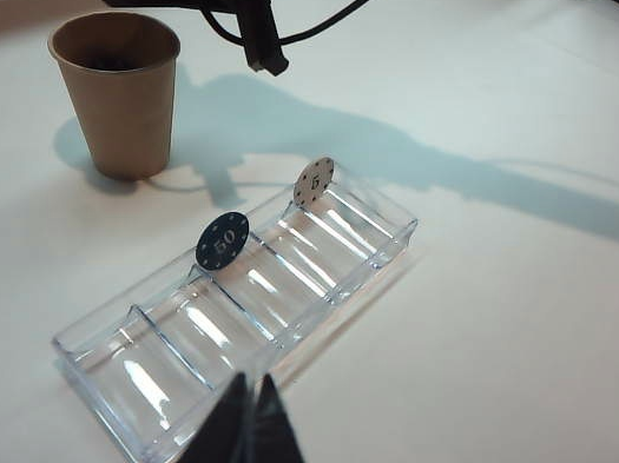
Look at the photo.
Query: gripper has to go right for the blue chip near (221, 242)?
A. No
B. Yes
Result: A. No
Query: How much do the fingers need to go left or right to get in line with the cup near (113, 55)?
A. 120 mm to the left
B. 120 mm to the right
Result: A. 120 mm to the left
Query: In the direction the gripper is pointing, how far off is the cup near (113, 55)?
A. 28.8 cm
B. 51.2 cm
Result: A. 28.8 cm
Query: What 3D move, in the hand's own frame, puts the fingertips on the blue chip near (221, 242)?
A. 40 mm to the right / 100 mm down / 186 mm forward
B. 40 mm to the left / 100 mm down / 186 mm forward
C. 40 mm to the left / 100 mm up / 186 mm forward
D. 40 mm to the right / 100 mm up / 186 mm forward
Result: B. 40 mm to the left / 100 mm down / 186 mm forward
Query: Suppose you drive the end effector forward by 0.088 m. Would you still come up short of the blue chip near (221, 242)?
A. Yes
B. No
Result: A. Yes
